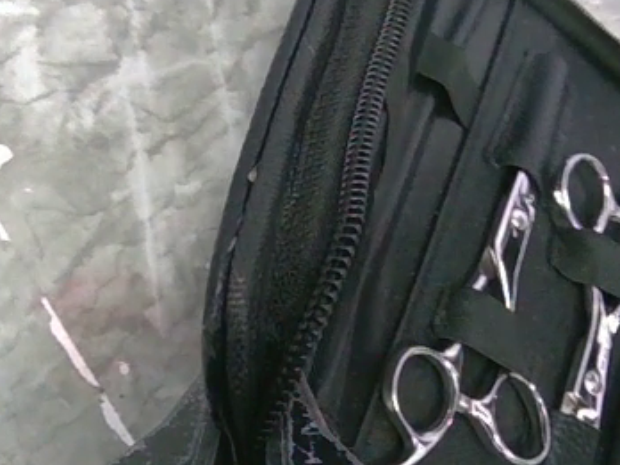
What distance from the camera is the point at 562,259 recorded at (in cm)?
25.1

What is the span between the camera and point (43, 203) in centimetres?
19.1

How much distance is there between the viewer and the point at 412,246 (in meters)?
0.23

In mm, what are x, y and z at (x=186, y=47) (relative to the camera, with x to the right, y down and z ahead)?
(-35, -52, 223)

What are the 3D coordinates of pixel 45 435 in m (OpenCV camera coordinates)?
(-0.062, 0.047, 0.174)

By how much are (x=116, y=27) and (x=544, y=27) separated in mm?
159

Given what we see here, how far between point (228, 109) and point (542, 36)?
130mm

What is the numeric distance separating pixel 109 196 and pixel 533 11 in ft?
0.58

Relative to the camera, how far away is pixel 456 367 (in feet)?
0.72

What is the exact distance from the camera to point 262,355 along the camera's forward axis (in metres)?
0.12

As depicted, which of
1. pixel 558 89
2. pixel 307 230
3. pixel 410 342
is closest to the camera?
pixel 307 230

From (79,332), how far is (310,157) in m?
0.08

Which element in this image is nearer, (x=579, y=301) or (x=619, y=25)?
(x=579, y=301)

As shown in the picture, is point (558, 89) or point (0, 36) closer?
point (0, 36)

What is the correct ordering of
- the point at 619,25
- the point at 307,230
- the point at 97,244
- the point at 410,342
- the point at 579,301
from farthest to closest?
the point at 619,25
the point at 579,301
the point at 410,342
the point at 97,244
the point at 307,230

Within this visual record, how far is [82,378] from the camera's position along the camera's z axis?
182mm

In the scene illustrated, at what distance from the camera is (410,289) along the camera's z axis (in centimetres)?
22.6

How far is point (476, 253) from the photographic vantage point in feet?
0.79

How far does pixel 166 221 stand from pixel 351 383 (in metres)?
0.07

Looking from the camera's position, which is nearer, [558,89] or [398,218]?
[398,218]

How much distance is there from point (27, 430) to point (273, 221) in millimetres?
88

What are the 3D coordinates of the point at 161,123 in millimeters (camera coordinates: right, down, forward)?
(-41, -29, 212)

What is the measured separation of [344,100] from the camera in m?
0.14
